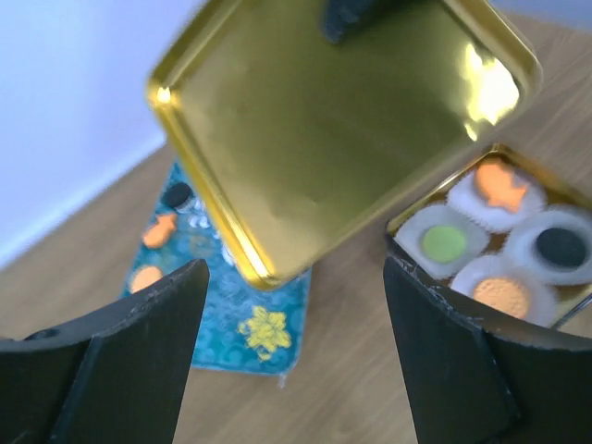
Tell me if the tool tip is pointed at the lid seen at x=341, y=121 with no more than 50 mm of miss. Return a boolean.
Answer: true
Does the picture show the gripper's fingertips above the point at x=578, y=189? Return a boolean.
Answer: false
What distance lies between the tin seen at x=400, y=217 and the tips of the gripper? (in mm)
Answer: 307
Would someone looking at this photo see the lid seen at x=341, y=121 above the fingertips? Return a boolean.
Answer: true
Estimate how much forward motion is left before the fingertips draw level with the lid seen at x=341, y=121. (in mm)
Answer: 86
